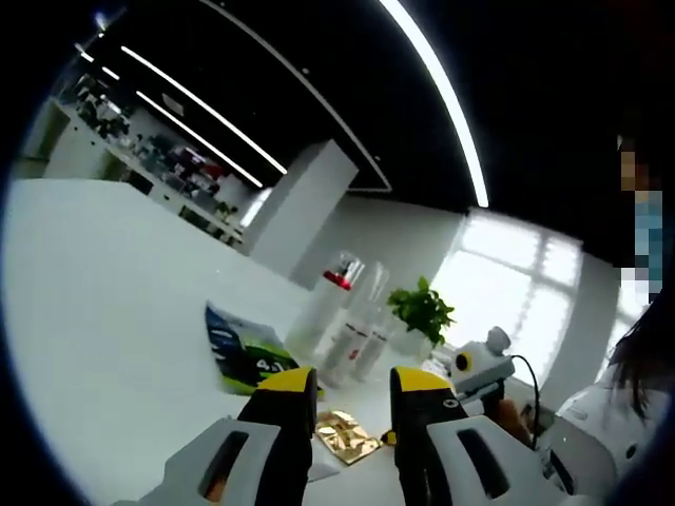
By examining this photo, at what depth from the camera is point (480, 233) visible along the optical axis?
2.47 metres

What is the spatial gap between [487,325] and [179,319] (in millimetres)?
2521

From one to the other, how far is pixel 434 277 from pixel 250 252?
230.5 cm

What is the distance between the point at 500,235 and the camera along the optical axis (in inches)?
90.04

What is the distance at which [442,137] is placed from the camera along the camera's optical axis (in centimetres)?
206.2

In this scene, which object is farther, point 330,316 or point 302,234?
point 302,234

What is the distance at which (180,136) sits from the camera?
320.4 centimetres

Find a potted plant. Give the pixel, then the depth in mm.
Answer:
(422, 311), 1008 mm

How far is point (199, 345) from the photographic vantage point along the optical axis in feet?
0.56

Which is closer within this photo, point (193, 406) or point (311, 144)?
point (193, 406)

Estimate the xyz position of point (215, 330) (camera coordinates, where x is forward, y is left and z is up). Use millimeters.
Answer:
(214, 151, -73)

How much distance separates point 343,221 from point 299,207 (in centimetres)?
124.5

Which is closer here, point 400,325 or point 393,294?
point 400,325

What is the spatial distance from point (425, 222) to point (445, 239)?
1.426 ft

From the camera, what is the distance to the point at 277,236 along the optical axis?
2.83m

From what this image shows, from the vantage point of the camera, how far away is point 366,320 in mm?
277

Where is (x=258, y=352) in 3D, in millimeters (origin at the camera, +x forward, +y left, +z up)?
(230, 103, -100)

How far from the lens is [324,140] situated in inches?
117.99

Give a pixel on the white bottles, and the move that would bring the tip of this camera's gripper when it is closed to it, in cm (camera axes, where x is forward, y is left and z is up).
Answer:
(348, 332), offset (14.7, -0.3, -3.3)

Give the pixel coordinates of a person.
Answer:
[622, 390]
